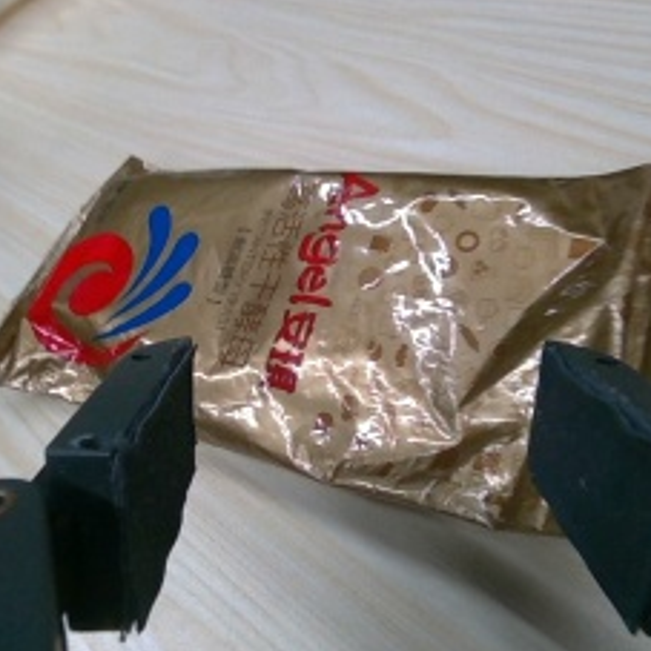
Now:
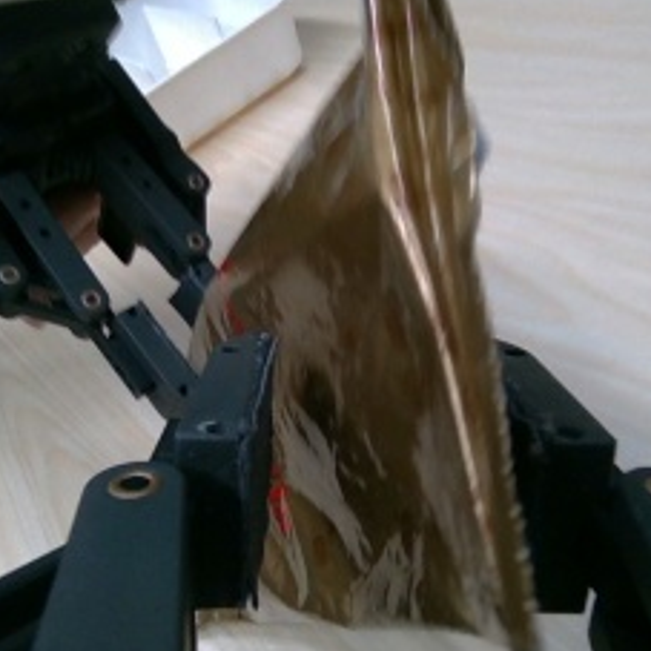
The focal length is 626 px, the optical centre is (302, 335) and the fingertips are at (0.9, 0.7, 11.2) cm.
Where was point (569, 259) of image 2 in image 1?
[447, 76]
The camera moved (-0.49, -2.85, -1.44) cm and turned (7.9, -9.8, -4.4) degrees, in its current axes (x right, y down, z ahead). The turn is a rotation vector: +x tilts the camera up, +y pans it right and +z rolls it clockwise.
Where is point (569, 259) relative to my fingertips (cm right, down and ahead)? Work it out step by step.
Match in image 1: (447, 76)
Lens distortion: small
With the camera's turn undone = (447, 76) rotated by (-7.9, 9.8, 4.4) degrees = (573, 176)
Parallax in y = 176 - 259 = -83 px
Pixels from centre = 176 - 335 = -159 px
Depth = (focal length * move down - pixels from centre * move ahead) / parallax = (626 * (-2.85) - (-159) * (-1.44)) / (-83) = (-1784.1 - 228.96) / (-83) = -2013.06 / (-83) = 24.3 cm
Right of the camera = (x - centre x) * depth / focal length = (569 - 302) * 24.3 / 626 = 10.4 cm
Down from the camera = (y - centre y) * depth / focal length = (259 - 335) * 24.3 / 626 = -3.0 cm
Offset = (right, down, depth) - fingertips = (10.4, -3.0, 24.3) - (0.9, 0.7, 11.2) = (9.5, -3.7, 13.1) cm
Between the fingers? no
